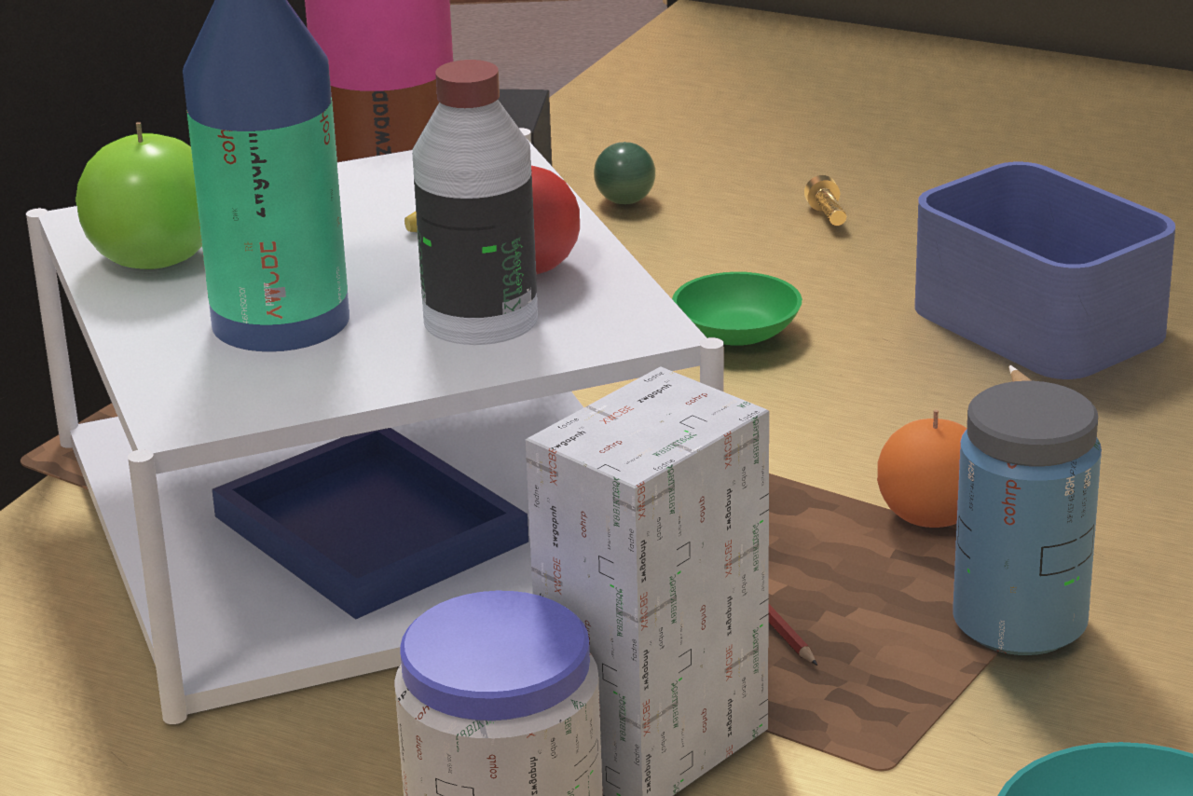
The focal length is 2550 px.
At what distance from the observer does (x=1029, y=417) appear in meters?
1.22

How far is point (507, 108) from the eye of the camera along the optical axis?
170.0cm

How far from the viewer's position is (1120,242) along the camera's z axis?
5.152ft

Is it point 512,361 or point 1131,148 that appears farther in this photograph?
point 1131,148

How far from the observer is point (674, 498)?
3.598 ft

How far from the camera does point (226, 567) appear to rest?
1334mm

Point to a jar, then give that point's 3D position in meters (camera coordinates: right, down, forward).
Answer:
(499, 700), at (-0.041, 0.127, 1.069)

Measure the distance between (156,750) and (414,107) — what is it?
0.49 m

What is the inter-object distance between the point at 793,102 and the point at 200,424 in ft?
2.71

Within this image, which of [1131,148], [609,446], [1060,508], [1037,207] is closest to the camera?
[609,446]

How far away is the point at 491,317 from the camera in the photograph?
4.091 feet

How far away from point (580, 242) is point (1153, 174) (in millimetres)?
582

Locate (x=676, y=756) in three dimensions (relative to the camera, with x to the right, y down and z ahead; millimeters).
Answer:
(36, 163, 1161)

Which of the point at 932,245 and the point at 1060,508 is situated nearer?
the point at 1060,508

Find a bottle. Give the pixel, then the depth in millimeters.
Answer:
[474,212], 1219 millimeters

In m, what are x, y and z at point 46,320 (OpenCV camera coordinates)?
(-0.310, -0.044, 1.434)

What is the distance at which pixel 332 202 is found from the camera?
123.9 centimetres

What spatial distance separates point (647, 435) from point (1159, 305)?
21.04 inches

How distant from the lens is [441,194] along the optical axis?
1219 mm
